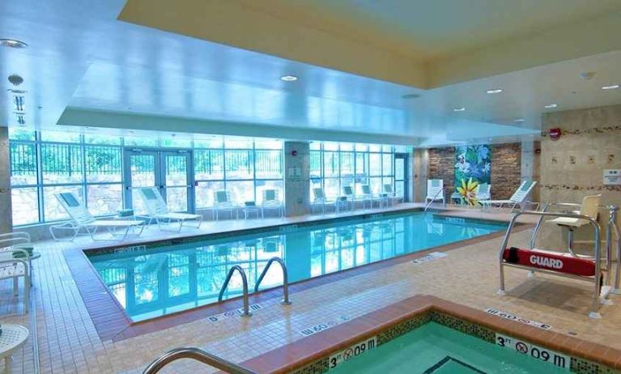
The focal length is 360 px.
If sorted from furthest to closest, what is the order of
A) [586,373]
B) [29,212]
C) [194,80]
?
[29,212], [194,80], [586,373]

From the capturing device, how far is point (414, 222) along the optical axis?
1083 cm

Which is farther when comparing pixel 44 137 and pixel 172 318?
pixel 44 137

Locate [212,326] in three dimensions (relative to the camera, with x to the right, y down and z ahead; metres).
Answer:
(-0.84, 1.19, 3.11)

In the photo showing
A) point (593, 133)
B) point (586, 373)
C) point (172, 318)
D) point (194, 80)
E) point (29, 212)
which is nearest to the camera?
point (586, 373)

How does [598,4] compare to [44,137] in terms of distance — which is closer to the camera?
[598,4]

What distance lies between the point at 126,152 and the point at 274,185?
4.46 m

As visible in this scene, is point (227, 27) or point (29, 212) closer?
point (227, 27)

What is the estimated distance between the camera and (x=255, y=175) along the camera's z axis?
11648 millimetres

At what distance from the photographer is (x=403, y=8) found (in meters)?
2.76

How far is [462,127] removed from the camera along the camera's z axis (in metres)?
9.34

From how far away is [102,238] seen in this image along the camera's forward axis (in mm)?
7531

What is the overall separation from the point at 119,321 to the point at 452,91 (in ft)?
14.0

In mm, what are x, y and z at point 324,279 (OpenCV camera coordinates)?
(167, 1122, 4398)

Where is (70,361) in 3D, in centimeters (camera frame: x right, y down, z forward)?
(-170, 124, 258)

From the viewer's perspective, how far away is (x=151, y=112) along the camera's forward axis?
6844mm

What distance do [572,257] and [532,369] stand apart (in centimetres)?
118

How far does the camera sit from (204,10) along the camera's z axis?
2.56 meters

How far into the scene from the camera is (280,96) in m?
5.28

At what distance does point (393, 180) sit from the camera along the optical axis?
1540 centimetres

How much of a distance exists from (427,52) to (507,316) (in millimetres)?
2666

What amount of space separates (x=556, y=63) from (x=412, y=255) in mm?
3238

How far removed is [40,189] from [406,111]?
777 centimetres
